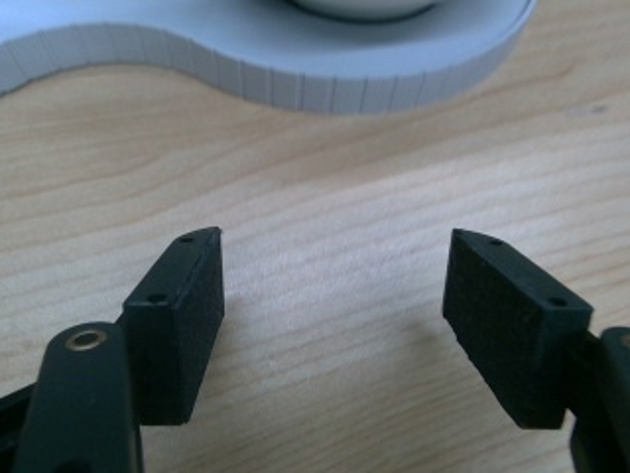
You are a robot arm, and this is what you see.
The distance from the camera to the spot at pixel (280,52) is 5.5 inches.
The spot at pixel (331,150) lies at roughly 5.5 inches from the camera.
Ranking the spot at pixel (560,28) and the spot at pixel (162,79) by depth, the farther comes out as the spot at pixel (560,28).
